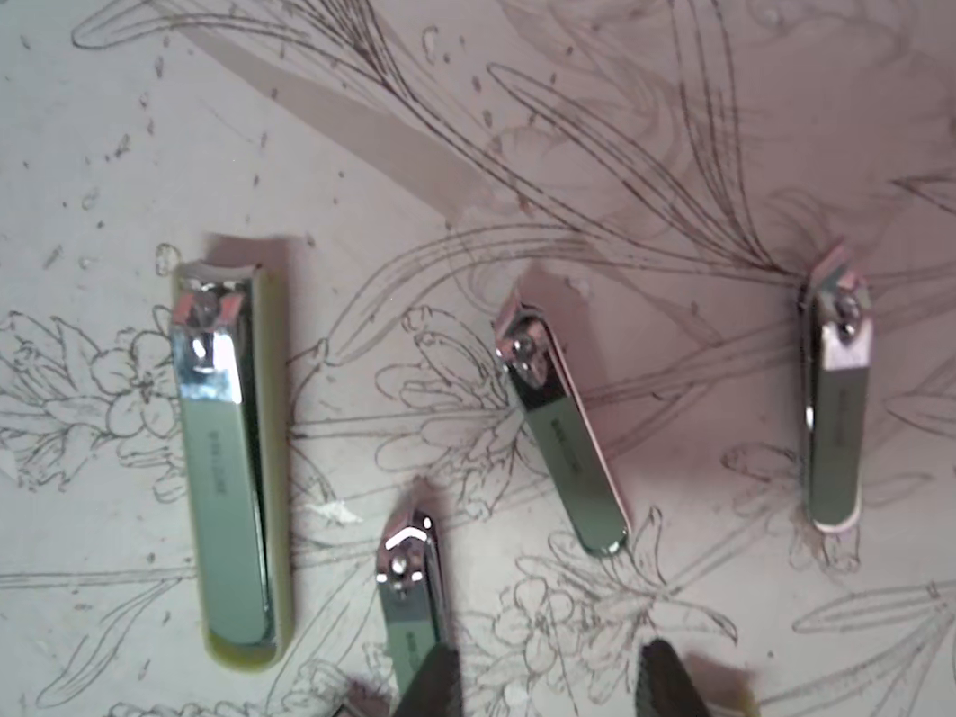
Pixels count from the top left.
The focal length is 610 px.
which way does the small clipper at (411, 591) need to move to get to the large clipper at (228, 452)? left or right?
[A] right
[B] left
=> [B]
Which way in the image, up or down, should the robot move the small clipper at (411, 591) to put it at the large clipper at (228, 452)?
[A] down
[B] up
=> [B]
